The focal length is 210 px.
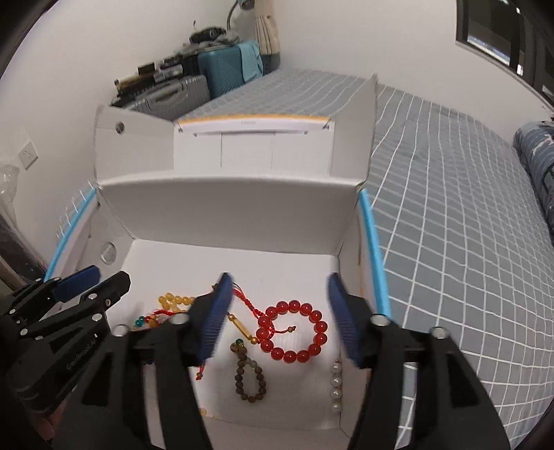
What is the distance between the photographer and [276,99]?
28.99 inches

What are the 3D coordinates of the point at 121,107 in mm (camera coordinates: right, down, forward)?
(-626, -455, 551)

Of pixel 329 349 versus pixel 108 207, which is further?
pixel 108 207

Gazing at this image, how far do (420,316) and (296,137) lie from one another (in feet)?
1.205

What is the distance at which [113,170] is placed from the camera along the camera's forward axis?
232 mm

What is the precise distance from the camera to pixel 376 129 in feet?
1.893

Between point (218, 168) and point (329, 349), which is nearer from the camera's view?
point (329, 349)

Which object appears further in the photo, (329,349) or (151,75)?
(151,75)

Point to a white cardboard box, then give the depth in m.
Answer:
(228, 207), 0.222 m

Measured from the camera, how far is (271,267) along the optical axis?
0.265m

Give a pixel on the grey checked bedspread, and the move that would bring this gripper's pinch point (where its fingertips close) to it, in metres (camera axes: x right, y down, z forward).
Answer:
(450, 207), offset (0.351, -0.075, 0.216)

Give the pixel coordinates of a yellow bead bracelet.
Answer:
(175,300)

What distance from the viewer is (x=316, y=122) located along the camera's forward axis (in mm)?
380

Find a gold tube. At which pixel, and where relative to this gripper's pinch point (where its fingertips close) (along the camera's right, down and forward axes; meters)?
[242, 329], offset (-0.045, 0.077, 0.081)

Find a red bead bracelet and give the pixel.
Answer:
(294, 330)

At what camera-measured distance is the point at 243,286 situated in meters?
0.249

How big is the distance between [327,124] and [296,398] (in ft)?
1.436

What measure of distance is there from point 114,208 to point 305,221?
0.874 feet

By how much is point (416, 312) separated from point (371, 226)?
0.154m

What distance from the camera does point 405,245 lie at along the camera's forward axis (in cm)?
28.3

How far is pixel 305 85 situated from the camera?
82.2cm

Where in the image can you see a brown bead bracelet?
[249, 373]

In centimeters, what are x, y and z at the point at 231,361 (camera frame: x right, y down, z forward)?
(-5.5, 14.6, 19.0)
